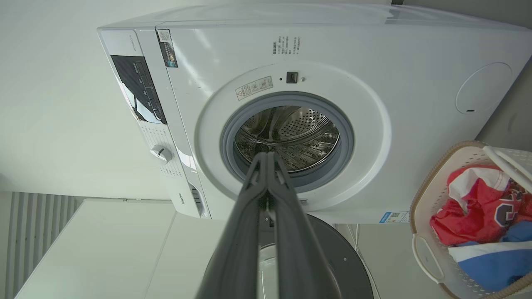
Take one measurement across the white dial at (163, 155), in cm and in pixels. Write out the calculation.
Physical size ≈ 5.2 cm
Endpoints: (155, 145), (168, 161)
Size in the image = sqrt((168 - 155)^2 + (161 - 145)^2) = 21 px
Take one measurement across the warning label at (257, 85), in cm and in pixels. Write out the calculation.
Physical size ≈ 7.9 cm
Endpoints: (236, 94), (271, 80)
Size in the image = sqrt((271 - 236)^2 + (94 - 80)^2) = 38 px
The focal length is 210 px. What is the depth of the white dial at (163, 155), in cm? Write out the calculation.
Distance = focal length * physical size / size in the image = 210 * 5.2 / 21 = 52.0 cm
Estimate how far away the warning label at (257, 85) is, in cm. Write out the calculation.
Distance = focal length * physical size / size in the image = 210 * 7.9 / 38 = 43.7 cm
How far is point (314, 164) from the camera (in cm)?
64.7
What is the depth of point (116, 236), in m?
1.286
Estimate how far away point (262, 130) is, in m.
0.892
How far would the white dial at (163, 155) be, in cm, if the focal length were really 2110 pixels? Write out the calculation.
Distance = focal length * physical size / size in the image = 2110 * 5.2 / 21 = 522.5 cm
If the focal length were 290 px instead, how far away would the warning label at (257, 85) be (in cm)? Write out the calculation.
Distance = focal length * physical size / size in the image = 290 * 7.9 / 38 = 60.3 cm
